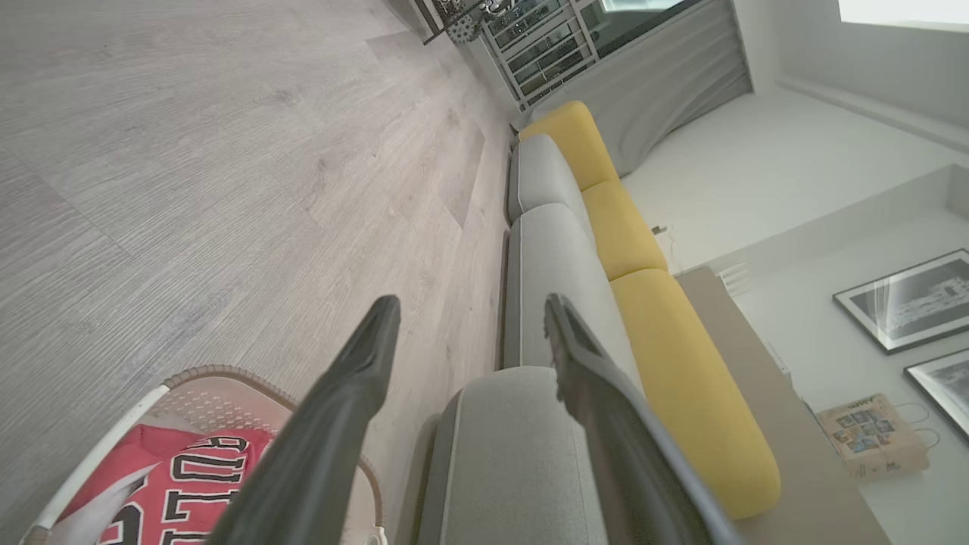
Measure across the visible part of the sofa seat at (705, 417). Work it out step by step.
Actual size: about 112.1 cm
Opposite edges: (627, 275), (758, 513)
Size in pixels = sqrt((758 - 627)^2 + (513 - 275)^2) = 272 px
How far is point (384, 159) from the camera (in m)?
1.126
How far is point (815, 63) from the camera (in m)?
2.761
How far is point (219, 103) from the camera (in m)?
0.670
